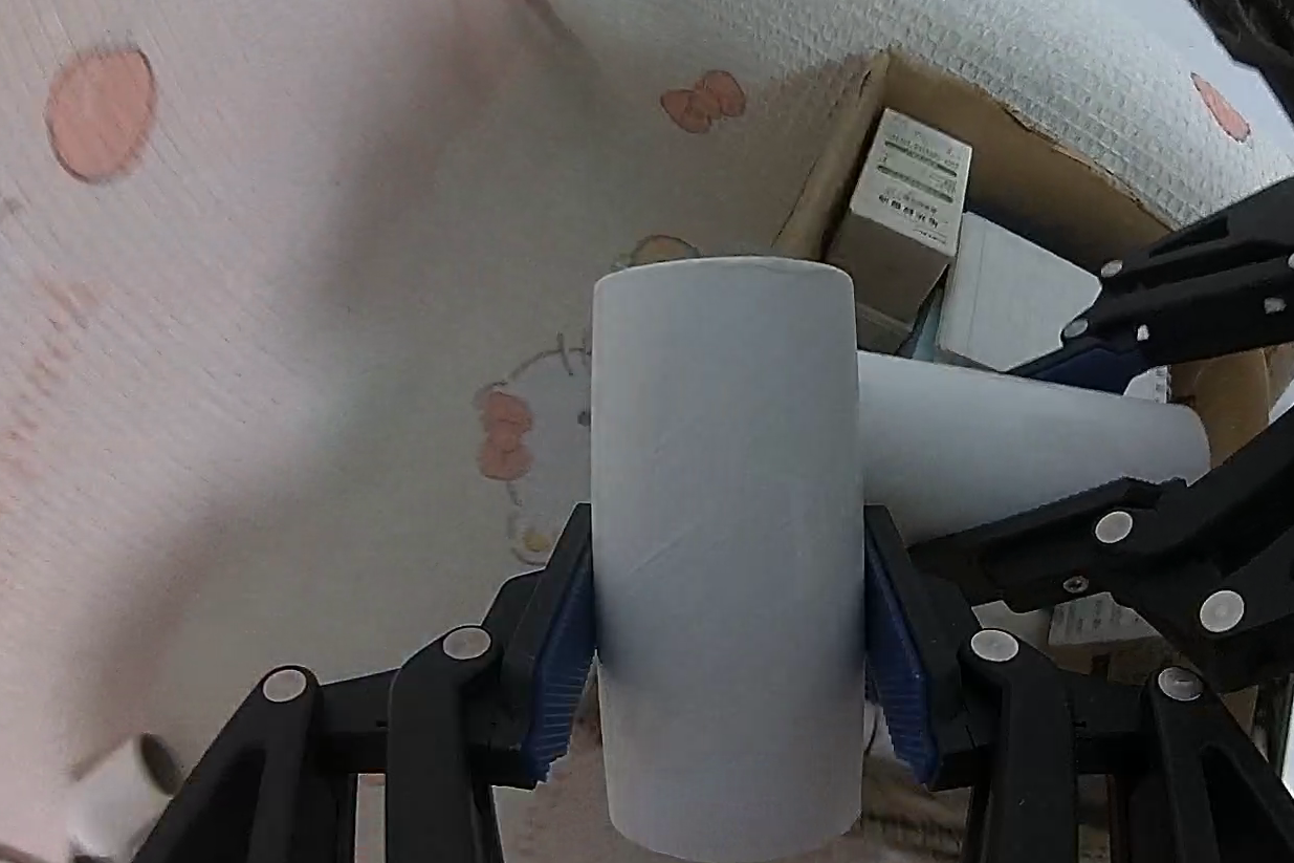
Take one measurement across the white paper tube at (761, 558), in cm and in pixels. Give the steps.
Actual size ≈ 4.3 cm
Edges: (594, 563), (861, 556)
Size in the image = √((861 - 594)² + (563 - 556)²) = 267 px
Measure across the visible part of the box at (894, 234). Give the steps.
Actual size ≈ 4.6 cm
Edges: (844, 214), (953, 258)
Size in the image = √((953 - 844)² + (258 - 214)²) = 118 px
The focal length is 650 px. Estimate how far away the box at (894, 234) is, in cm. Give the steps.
Depth = focal length · actual size / size in the image = 650 · 4.6 / 118 = 25.3 cm
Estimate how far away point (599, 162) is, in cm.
39.9
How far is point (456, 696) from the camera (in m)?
0.066
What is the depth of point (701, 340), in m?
0.098
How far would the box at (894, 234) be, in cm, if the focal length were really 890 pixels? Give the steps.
Depth = focal length · actual size / size in the image = 890 · 4.6 / 118 = 34.7 cm
